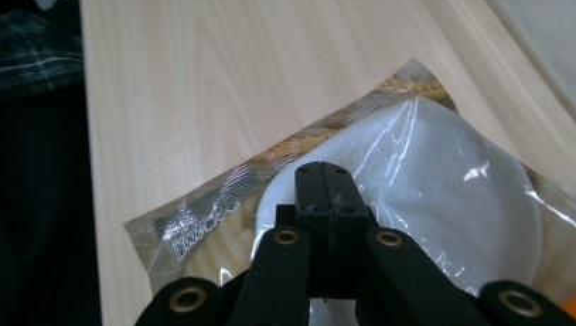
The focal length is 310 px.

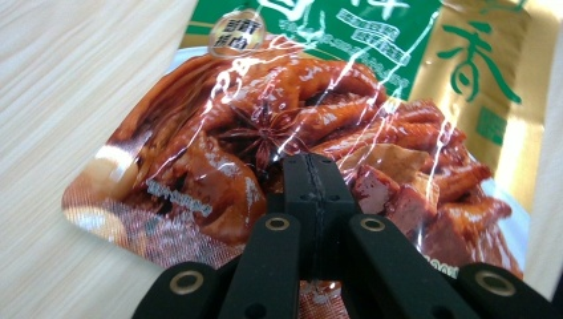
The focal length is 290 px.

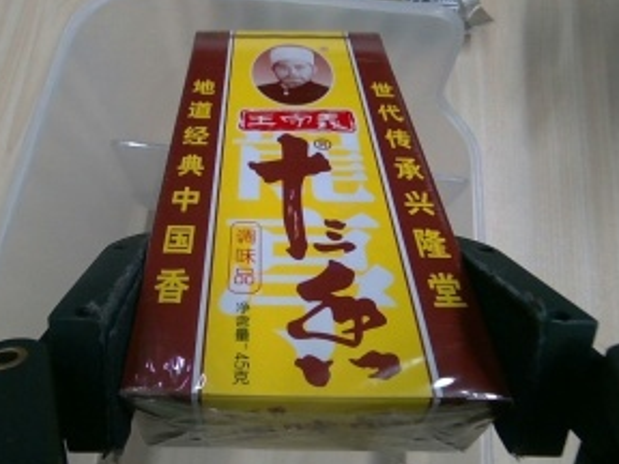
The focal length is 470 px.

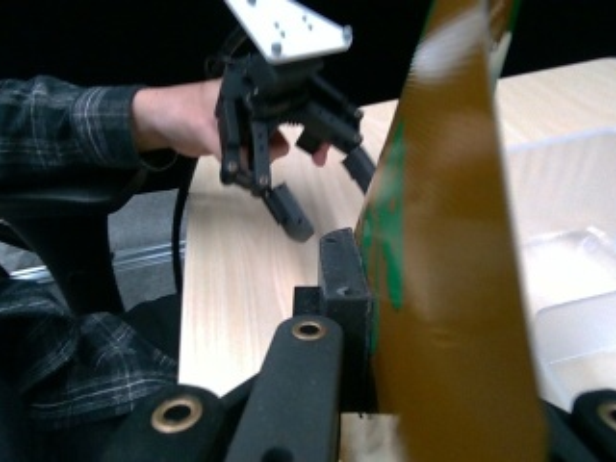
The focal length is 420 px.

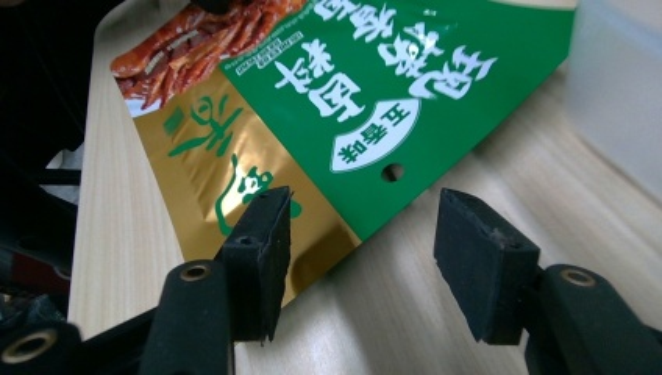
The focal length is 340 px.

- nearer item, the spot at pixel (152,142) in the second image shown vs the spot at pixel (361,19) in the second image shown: The spot at pixel (152,142) in the second image shown
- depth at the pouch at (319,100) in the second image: 5 in
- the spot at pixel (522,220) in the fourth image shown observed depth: 14 in
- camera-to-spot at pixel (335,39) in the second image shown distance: 6 in
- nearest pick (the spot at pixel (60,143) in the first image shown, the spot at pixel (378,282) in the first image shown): The spot at pixel (378,282) in the first image shown
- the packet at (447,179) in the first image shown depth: 5 in
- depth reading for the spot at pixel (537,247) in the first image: 4 in
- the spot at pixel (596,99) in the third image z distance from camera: 10 in
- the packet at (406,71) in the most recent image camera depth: 6 in
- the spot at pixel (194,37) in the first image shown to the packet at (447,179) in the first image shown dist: 6 in
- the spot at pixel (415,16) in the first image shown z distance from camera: 7 in
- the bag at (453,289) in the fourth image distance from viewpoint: 2 in
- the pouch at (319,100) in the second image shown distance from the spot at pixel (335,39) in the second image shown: 2 in
